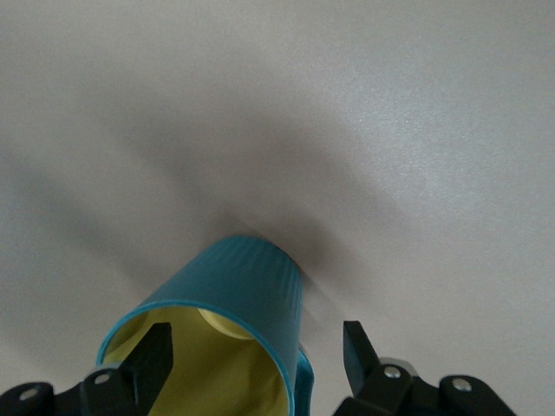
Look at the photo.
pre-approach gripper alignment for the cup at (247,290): 0.00 meters to the left, 0.03 meters up.
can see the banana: No.
